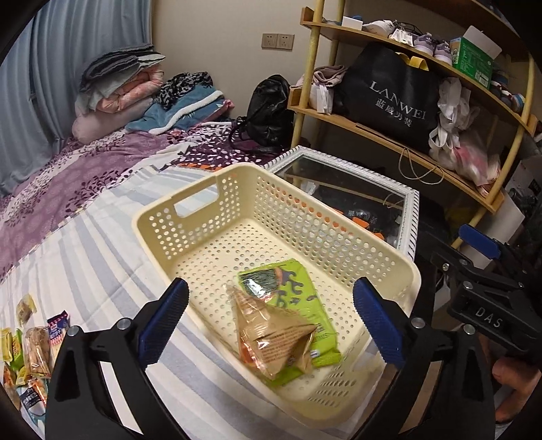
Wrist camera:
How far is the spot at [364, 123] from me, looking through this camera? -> The spot at [364, 123] sits about 0.563 m away.
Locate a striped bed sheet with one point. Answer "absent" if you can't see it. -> [102, 257]
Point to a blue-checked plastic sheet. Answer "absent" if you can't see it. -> absent
